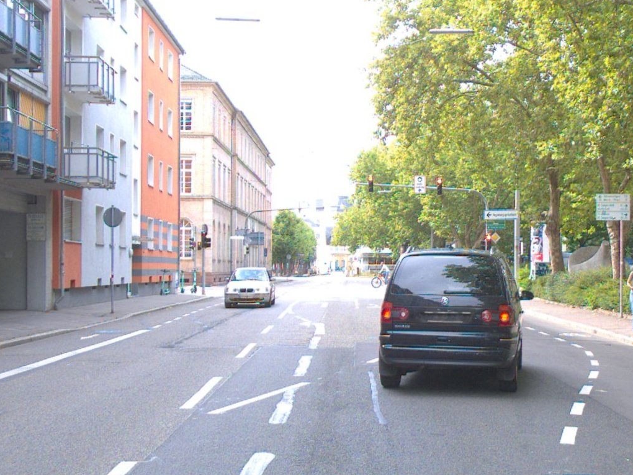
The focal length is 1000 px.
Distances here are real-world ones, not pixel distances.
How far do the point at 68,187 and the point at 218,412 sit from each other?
2062cm

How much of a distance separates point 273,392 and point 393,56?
27782 mm

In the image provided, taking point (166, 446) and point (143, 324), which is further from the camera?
point (143, 324)

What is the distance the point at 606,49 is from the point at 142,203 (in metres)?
25.3

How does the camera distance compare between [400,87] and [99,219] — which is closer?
[99,219]

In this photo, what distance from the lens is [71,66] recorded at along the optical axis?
32.4m

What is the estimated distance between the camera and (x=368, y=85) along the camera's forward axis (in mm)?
39207

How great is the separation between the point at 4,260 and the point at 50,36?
6.66 meters

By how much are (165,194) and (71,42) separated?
1590 centimetres

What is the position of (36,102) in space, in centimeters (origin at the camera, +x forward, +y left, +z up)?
(3036, 820, 377)

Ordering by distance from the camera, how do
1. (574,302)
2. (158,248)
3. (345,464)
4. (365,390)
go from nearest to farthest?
(345,464) < (365,390) < (574,302) < (158,248)

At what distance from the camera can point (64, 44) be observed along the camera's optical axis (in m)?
32.3

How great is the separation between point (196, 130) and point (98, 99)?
3771 centimetres

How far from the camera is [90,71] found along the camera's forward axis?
1271 inches

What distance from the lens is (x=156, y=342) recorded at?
21072mm

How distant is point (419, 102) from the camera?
39552mm

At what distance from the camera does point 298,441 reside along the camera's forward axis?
8.86 metres

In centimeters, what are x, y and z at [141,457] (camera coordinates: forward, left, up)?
(814, 140, -169)

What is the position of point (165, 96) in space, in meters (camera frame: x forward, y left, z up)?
(49.92, 7.35, 6.55)

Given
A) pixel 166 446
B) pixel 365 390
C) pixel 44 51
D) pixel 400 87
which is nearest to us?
pixel 166 446

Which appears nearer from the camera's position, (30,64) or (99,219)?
(30,64)

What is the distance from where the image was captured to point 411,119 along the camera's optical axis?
131ft

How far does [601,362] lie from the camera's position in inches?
643
